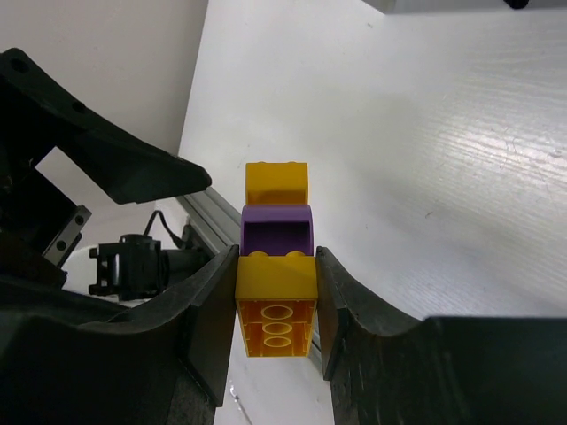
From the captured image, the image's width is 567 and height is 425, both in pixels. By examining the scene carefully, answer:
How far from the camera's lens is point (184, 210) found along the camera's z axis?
24.76 inches

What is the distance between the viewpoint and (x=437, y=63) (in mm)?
250

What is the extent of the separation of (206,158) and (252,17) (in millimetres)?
225

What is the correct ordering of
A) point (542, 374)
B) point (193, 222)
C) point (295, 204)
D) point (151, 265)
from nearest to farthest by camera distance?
point (542, 374) < point (295, 204) < point (151, 265) < point (193, 222)

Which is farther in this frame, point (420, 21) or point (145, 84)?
point (145, 84)

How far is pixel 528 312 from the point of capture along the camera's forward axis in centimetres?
19.4

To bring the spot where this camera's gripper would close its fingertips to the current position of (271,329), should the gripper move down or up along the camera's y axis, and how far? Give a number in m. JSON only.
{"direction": "down", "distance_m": 0.035}

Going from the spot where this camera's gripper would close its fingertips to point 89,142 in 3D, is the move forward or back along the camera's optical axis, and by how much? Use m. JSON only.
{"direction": "forward", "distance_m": 0.039}

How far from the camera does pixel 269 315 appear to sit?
0.473 ft

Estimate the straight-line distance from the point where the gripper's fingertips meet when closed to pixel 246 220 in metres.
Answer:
0.020

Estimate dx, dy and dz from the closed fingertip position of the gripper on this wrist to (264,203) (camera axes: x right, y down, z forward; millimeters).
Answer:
(-8, -22, 25)

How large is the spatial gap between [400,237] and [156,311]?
0.219m

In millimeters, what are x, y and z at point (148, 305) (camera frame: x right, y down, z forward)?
(-35, 23, 84)

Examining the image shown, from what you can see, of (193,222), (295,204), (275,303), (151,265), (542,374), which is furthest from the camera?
(193,222)

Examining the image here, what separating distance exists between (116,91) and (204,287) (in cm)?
66.8

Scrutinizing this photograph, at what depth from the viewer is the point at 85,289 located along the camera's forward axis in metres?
0.424

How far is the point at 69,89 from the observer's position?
1.983 ft

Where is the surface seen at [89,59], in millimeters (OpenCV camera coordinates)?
(-355, -264, 602)

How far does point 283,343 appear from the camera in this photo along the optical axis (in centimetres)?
16.6

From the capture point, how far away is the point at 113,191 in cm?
21.5

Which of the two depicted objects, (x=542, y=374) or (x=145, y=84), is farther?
(x=145, y=84)

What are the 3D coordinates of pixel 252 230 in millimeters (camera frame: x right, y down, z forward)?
(-17, 9, 155)

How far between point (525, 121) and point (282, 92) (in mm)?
269

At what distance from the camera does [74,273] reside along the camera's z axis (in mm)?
423

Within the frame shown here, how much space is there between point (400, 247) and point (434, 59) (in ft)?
0.462

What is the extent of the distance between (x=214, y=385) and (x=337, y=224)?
0.774ft

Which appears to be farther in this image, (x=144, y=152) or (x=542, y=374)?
(x=144, y=152)
